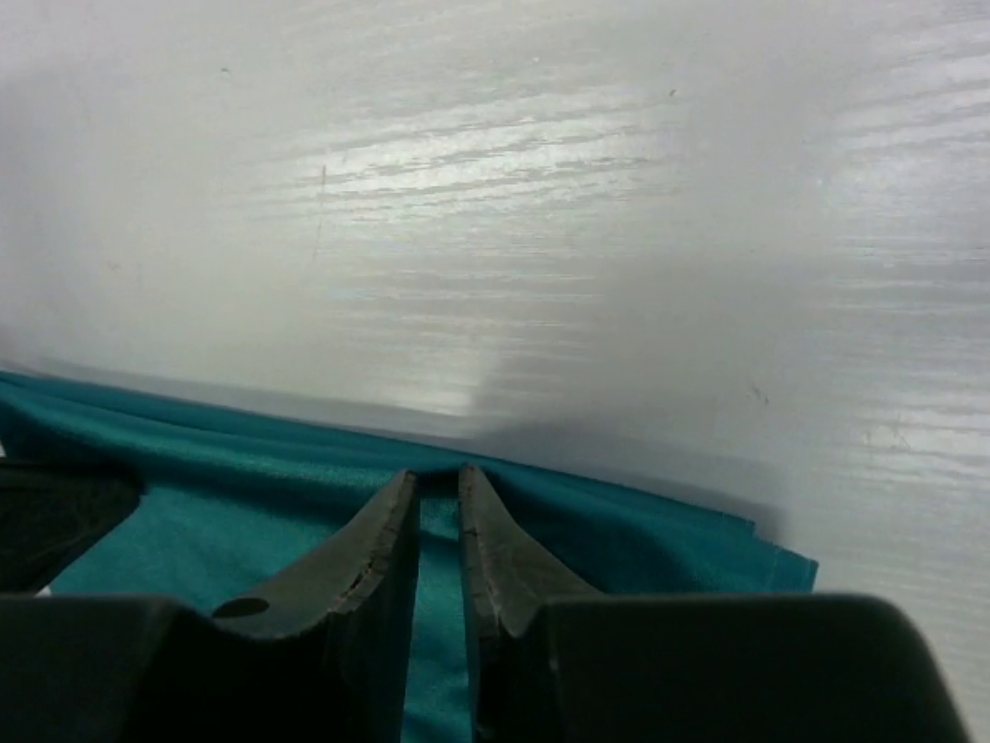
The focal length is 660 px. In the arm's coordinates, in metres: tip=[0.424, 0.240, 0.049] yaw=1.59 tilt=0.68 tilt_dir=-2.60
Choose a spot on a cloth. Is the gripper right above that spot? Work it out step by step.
Cloth: pixel (246, 491)
Going straight down, the gripper lands at: (465, 456)
Gap right in the image ≈ -0.067 m
Gap up in the image ≈ -0.019 m
Image right, in the arm's axes = (cos(yaw), sin(yaw)) = (cos(1.59), sin(1.59)) = (-0.019, 1.000)
Image up, in the arm's axes = (-sin(yaw), cos(yaw)) = (-1.000, -0.019)
Move = gap right * image right + gap up * image up = -0.067 * (-0.019, 1.000) + (-0.019) * (-1.000, -0.019) = (0.020, -0.067) m
Target = tip + move = (0.424, 0.240) + (0.020, -0.067) = (0.444, 0.173) m
Distance to move = sqrt(0.020^2 + (-0.067)^2) = 0.070 m
Lined up (within 0.02 m)? 0.070 >= 0.02, so no
